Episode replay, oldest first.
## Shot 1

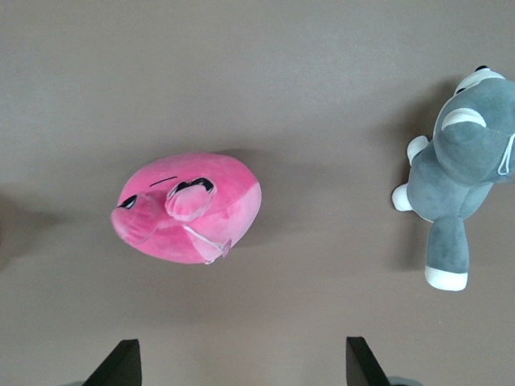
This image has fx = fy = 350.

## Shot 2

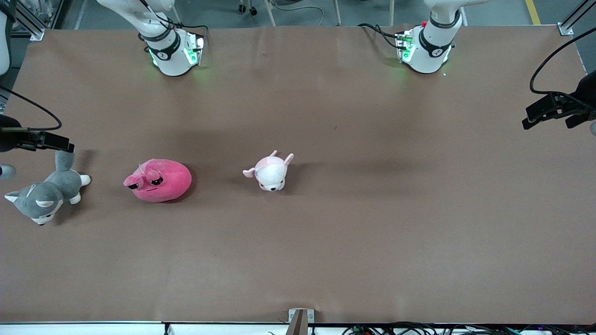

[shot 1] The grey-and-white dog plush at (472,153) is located 338 millimeters from the end effector's fingertips.
